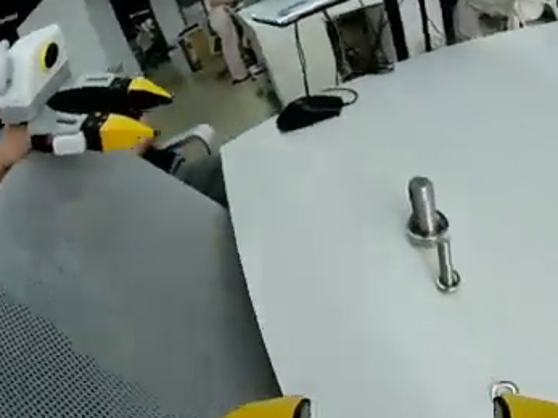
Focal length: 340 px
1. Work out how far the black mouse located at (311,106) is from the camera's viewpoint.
The depth at the black mouse located at (311,106) is 0.532 m.
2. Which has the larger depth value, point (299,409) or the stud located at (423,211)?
In this photo, of point (299,409) and the stud located at (423,211), the more distant one is the stud located at (423,211).
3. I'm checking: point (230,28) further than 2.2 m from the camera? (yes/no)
yes
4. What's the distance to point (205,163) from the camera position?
The estimated depth of point (205,163) from the camera is 1.068 m.
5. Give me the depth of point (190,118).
Relative to the camera, point (190,118) sits at a depth of 3.764 m.
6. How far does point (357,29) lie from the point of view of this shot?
In this image, the depth of point (357,29) is roughly 2.362 m.
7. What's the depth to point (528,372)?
The estimated depth of point (528,372) from the camera is 0.161 m.
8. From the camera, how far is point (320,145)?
Relative to the camera, point (320,145) sits at a depth of 0.479 m.
